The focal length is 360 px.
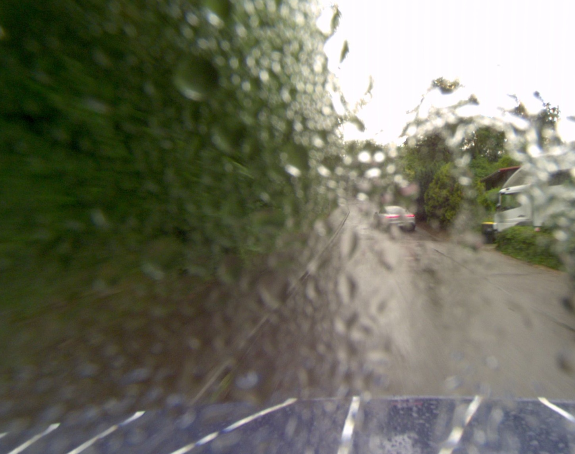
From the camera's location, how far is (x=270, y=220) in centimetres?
1319

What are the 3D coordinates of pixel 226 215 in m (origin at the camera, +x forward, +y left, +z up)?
(7.78, 1.13, 0.25)

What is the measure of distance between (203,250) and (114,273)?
2.48 metres

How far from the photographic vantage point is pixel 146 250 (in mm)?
5932

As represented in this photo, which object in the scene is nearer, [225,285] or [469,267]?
[225,285]

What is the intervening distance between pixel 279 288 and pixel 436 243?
13318 millimetres

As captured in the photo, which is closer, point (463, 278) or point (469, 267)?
point (463, 278)

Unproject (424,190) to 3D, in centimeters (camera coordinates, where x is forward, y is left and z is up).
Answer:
(2096, -852, 224)

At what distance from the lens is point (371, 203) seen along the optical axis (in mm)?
67685

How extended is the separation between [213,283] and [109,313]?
8.37ft

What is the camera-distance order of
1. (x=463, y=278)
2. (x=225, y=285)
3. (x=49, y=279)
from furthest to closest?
(x=463, y=278)
(x=225, y=285)
(x=49, y=279)

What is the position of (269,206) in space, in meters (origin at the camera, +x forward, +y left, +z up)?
(12.73, 0.46, 0.70)

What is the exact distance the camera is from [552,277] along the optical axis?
815cm

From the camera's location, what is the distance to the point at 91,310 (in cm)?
505

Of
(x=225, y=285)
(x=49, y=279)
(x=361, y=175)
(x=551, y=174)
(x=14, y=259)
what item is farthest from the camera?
(x=361, y=175)

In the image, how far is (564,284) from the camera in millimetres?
7711

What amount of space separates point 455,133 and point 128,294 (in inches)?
2591

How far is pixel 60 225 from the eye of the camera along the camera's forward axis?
422 cm

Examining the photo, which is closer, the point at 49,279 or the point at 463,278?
the point at 49,279

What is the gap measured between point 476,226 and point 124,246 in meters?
17.5

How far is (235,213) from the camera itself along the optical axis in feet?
25.8

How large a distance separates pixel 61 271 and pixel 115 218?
2.58 feet

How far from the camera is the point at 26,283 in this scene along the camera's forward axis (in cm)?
416
